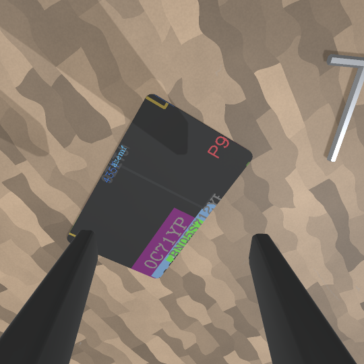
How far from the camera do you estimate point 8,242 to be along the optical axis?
159mm

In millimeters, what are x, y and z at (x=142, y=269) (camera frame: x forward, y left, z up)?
(171, 21, -47)

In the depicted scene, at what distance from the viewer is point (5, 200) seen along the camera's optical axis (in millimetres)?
148

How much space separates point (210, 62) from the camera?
124mm

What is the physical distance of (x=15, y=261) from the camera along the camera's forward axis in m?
0.165

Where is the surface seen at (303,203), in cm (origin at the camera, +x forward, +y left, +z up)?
(15.8, -5.9, -1.1)

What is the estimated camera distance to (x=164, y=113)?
13.2 centimetres

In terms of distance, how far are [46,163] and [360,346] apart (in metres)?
0.224

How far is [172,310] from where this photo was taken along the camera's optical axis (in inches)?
7.39

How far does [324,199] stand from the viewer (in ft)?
0.516

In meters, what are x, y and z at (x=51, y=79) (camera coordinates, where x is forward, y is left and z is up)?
(0.124, 0.051, 0.040)

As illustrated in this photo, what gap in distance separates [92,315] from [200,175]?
0.109 metres

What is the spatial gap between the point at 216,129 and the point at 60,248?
0.099 m

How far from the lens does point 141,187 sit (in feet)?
0.483

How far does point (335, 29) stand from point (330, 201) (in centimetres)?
7.7

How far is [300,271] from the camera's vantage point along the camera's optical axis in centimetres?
17.9
